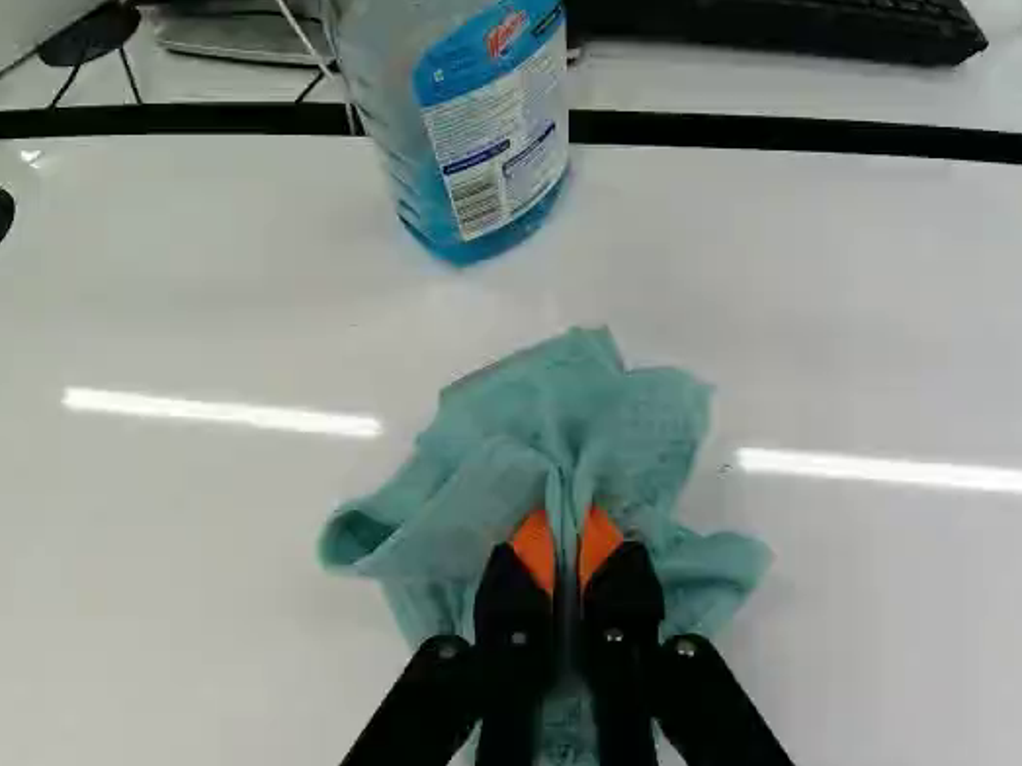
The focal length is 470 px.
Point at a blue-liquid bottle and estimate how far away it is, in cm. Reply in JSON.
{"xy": [452, 49], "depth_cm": 18.8}
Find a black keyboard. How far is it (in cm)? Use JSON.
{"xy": [890, 12], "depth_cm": 32.7}
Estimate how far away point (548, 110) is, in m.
0.238
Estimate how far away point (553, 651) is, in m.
0.117
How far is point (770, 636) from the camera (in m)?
0.211
